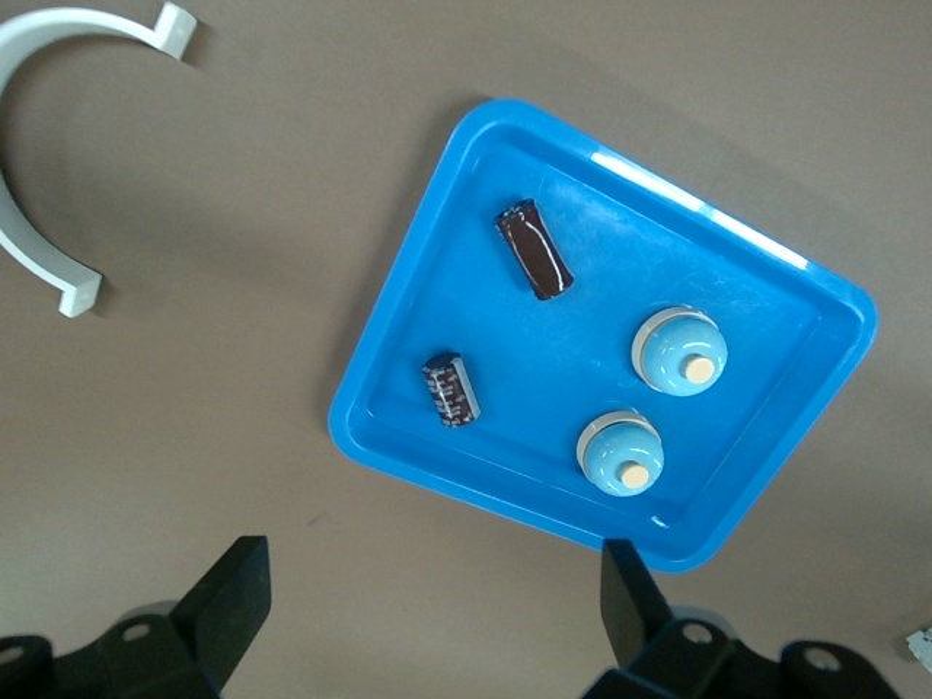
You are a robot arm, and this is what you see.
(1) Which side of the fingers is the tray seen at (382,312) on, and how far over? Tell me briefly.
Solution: Around 4.7 centimeters left.
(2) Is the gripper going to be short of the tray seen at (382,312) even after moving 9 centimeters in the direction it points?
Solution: Yes
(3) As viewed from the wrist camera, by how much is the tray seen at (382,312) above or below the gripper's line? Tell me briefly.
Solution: About 7.2 centimeters up.
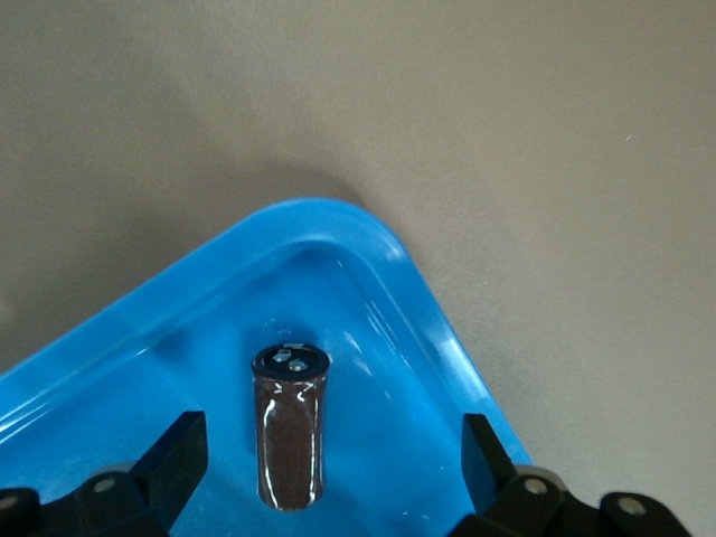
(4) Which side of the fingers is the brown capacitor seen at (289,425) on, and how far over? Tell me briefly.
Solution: Around 1.7 centimeters left.
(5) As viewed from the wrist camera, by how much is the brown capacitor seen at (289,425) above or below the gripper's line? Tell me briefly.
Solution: About 0.5 centimeters up.
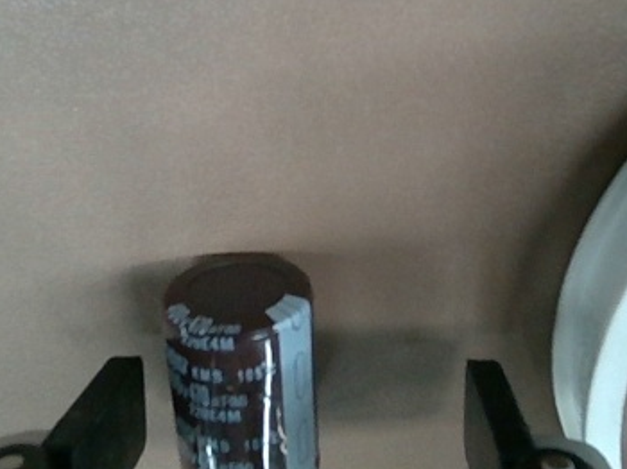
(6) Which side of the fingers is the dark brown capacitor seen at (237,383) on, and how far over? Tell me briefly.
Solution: Around 1.0 centimeters left.
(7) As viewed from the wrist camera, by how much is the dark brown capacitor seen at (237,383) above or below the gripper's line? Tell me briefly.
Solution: About 2.2 centimeters up.
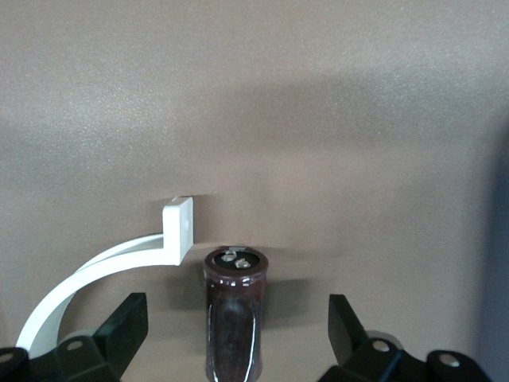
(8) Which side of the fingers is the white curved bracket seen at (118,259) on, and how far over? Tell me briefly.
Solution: Around 4.9 centimeters left.
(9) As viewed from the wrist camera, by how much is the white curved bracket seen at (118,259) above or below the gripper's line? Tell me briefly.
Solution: About 3.7 centimeters up.
